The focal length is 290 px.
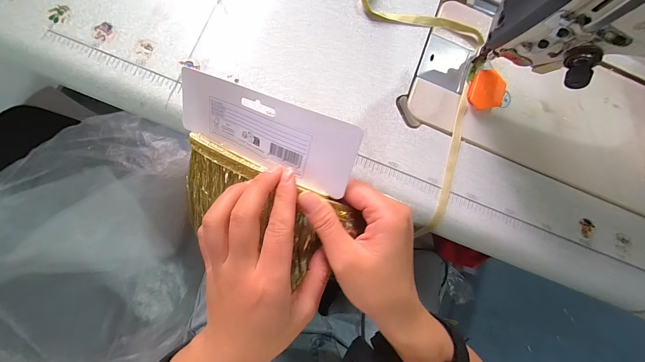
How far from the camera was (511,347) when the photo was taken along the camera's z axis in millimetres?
1472

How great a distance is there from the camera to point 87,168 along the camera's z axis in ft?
1.719

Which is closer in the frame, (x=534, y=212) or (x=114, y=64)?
(x=114, y=64)

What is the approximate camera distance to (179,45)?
0.326 m

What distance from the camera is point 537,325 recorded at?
1.369 metres

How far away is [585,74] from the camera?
0.238 m

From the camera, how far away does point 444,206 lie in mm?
333

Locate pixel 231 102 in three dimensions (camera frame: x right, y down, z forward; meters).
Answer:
(-0.071, -0.062, 0.225)

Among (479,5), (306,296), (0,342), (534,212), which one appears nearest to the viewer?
(306,296)

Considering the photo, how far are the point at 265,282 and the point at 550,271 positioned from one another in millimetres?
375

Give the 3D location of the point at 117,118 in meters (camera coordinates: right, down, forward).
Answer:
(-0.414, -0.126, 0.581)

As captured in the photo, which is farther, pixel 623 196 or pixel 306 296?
pixel 623 196

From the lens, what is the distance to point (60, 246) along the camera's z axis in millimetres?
498

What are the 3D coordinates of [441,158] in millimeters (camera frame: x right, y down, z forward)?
(142, -27, 343)

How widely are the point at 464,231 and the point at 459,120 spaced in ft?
0.441

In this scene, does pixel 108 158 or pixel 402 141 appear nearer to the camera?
pixel 402 141

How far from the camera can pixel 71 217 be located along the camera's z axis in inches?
19.83

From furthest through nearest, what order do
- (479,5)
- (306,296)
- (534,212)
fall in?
(479,5)
(534,212)
(306,296)

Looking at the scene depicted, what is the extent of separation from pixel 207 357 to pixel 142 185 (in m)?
0.420

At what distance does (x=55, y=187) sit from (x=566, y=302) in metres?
1.739

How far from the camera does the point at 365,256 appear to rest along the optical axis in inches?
7.43

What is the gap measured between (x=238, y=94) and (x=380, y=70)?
199 millimetres

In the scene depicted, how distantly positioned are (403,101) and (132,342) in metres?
0.597
